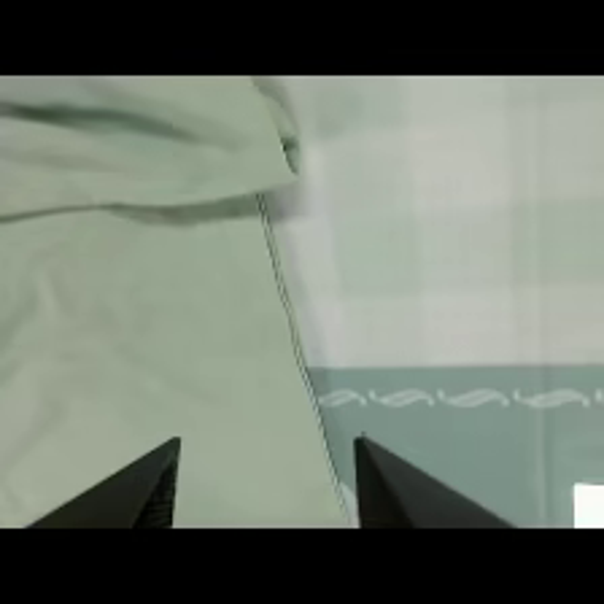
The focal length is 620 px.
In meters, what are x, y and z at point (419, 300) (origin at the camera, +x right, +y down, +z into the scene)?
(0.078, -0.018, 0.305)

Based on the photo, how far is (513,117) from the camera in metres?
0.264

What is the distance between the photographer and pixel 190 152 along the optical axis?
0.315 metres

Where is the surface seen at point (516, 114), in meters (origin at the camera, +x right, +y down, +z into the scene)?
(0.108, -0.094, 0.263)

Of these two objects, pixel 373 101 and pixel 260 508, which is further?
pixel 260 508

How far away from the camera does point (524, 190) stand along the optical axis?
0.273m

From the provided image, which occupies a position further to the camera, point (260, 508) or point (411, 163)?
point (260, 508)

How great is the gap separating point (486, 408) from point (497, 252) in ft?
0.262

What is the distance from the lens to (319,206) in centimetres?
30.3

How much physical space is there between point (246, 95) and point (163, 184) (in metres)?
0.065

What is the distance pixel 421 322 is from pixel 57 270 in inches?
8.40

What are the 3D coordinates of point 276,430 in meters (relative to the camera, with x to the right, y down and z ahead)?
(0.008, 0.054, 0.359)

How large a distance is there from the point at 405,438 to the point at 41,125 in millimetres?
259

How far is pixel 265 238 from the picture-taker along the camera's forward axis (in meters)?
0.319

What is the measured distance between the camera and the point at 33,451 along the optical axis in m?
0.429

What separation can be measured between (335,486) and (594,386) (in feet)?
0.479

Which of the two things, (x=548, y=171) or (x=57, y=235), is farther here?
(x=57, y=235)

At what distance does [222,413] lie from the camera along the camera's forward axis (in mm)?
369

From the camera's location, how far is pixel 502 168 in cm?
27.2

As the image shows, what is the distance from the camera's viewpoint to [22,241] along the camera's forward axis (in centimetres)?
37.0

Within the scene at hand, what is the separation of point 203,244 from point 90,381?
0.419 feet
